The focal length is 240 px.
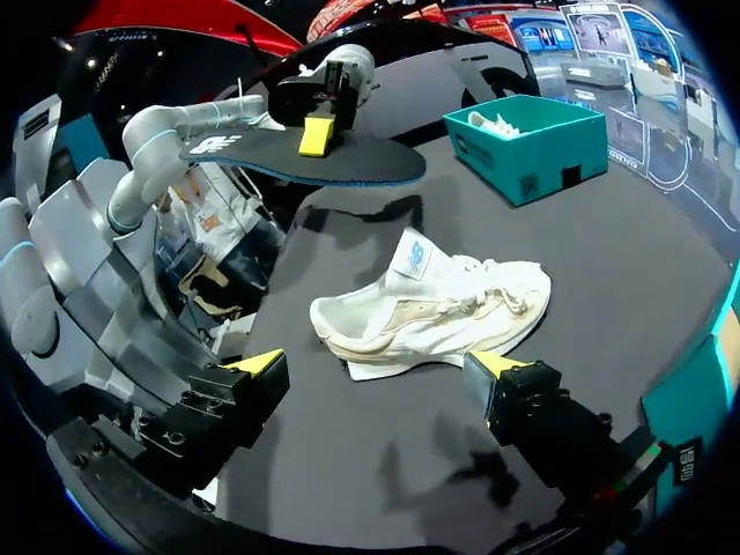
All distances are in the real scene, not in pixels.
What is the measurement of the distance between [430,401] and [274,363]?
0.220 m

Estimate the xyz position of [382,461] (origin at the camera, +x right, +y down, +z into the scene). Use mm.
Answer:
(8, 221, 212)

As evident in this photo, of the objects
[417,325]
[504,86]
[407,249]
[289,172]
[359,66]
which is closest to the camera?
[289,172]

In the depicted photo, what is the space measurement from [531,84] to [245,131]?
3.268m

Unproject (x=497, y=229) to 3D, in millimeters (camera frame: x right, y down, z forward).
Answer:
(218, -65, 395)

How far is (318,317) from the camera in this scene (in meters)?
0.260

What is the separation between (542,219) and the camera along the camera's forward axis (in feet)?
1.181

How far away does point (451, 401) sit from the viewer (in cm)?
23.7

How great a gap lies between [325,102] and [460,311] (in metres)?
0.258

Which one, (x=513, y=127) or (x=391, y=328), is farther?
(x=513, y=127)

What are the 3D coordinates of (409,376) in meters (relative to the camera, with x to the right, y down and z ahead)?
(0.043, 0.138, 0.284)

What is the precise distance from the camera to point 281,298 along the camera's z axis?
0.530 metres

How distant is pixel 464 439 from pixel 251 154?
345 mm

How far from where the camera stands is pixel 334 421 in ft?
0.896

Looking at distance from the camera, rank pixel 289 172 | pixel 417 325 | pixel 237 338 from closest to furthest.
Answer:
1. pixel 289 172
2. pixel 417 325
3. pixel 237 338

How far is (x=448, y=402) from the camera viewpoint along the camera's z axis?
9.37 inches

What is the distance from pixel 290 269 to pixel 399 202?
0.330 meters

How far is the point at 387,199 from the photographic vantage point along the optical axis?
2.162 ft

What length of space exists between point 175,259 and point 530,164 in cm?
251.2

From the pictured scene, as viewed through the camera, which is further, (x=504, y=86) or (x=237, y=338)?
(x=504, y=86)

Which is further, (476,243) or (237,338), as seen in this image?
(237,338)

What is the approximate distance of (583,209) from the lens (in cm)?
32.2

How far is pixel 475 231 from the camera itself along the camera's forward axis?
1.372 feet
